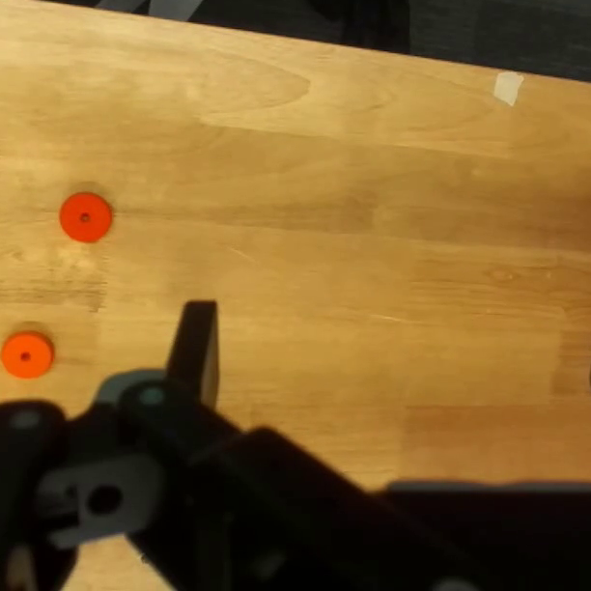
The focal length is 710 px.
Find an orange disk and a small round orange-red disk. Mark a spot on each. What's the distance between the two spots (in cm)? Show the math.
Orange disk: pixel (27, 351), depth ≈ 52.4 cm
Small round orange-red disk: pixel (83, 211), depth ≈ 51.8 cm
Offset across the image ≈ 11.2 cm
Depth offset = 52.4 − 51.8 = 0.6 cm
Distance = √(offset across the image² + depth offset²) = √(11.2² + 0.6²) = 11.2 cm
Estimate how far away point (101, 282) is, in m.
0.54
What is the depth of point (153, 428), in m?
0.11
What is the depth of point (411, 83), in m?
0.56
